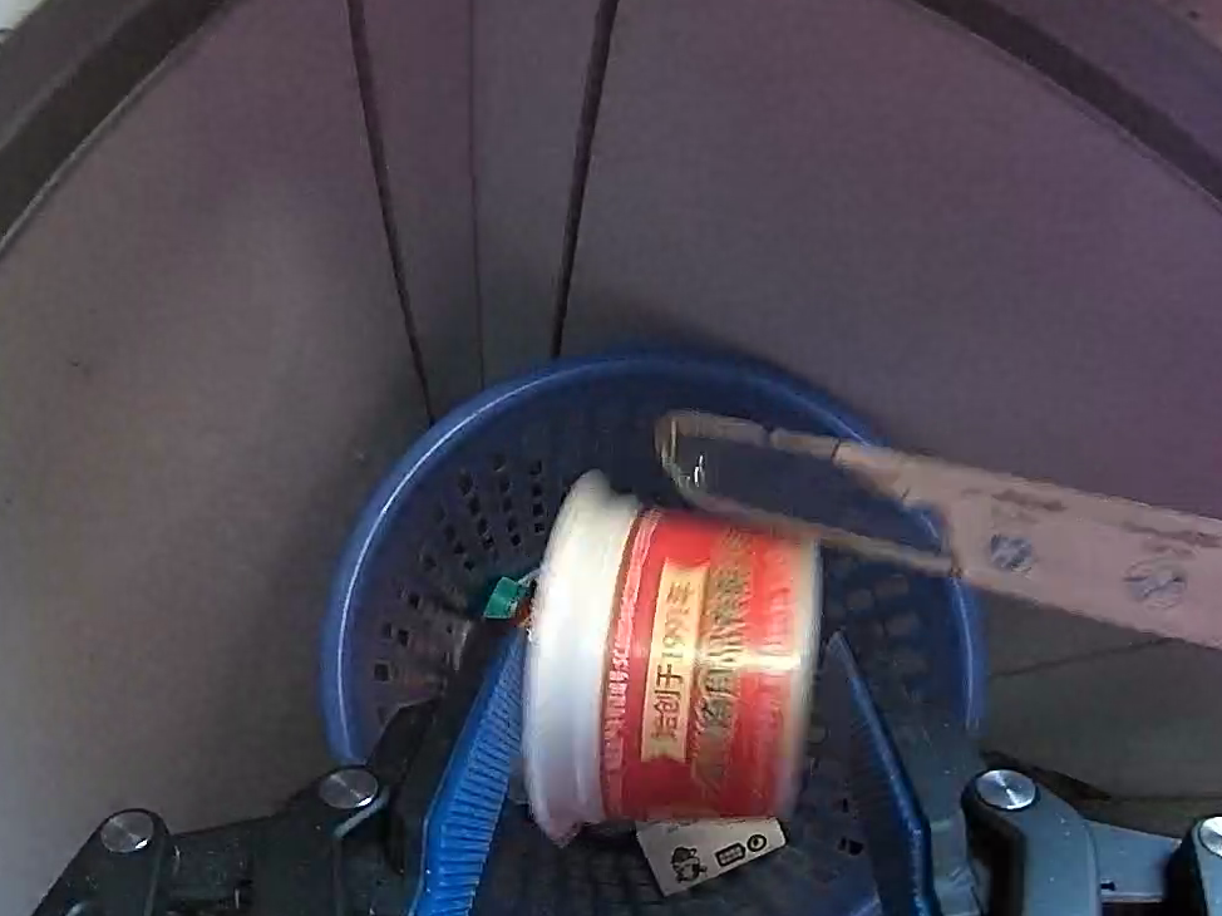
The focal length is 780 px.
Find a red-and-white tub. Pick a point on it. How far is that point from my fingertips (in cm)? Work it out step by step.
Where the fingertips would meet: pixel (672, 651), depth ~ 13.1 cm
Red-and-white tub: pixel (670, 664), depth ~ 10.4 cm
Forward = object depth - fingertip depth = 10.4 - 13.1 = -2.7 cm
Right of the fingertips ~ 0.0 cm
Down from the fingertips ~ -0.5 cm
Total distance = sqrt(forward**2 + right**2 + down**2) = sqrt((-2.7)**2 + 0.0**2 + (-0.5)**2) = 2.7 cm
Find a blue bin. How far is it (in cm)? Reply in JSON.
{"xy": [382, 607], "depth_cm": 28.4}
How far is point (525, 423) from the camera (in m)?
0.307
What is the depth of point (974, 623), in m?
0.292
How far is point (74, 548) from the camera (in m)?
0.137
